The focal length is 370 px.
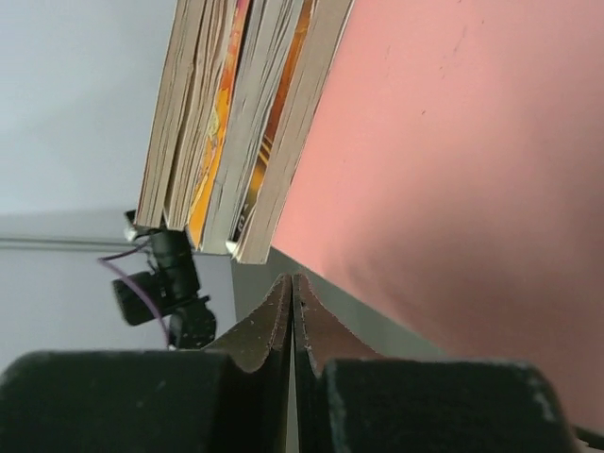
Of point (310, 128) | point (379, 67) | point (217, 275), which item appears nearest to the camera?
point (379, 67)

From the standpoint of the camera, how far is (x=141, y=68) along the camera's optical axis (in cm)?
49.2

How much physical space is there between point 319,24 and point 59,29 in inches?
15.93

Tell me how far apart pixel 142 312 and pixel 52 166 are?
1.131 feet

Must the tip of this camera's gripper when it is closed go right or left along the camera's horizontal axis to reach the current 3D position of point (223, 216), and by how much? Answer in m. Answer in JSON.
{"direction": "left", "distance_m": 0.042}

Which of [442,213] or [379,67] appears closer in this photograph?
[442,213]

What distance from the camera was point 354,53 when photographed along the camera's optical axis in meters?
0.171

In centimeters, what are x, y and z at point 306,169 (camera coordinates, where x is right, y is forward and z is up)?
(0.2, 19.7, 3.2)

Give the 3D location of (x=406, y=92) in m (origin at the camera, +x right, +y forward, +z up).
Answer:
(0.040, 0.141, 0.053)

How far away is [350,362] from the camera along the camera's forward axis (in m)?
0.033

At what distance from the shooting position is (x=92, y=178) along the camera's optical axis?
0.708 m

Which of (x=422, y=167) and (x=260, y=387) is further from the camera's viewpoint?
(x=422, y=167)

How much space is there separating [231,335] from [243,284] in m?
1.017

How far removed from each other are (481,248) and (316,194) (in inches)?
3.62

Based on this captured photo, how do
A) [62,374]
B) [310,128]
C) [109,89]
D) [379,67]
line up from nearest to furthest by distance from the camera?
[62,374], [379,67], [310,128], [109,89]

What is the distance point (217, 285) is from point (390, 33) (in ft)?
3.439

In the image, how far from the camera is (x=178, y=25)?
0.197 m

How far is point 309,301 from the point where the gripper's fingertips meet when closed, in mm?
40

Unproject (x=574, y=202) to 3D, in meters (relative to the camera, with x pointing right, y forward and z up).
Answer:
(0.069, 0.092, 0.007)

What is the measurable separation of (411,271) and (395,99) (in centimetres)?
6.8

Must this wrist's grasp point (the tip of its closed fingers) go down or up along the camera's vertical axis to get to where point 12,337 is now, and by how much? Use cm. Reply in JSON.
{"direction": "down", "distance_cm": 22.1}

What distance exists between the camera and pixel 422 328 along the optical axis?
127 millimetres

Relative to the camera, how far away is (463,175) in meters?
0.117

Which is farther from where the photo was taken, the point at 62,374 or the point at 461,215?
the point at 461,215

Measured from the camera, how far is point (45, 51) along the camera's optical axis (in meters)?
0.445

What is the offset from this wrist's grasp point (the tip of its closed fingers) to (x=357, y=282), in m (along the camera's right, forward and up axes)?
(0.027, 0.007, -0.002)

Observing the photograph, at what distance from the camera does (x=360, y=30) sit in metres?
0.168
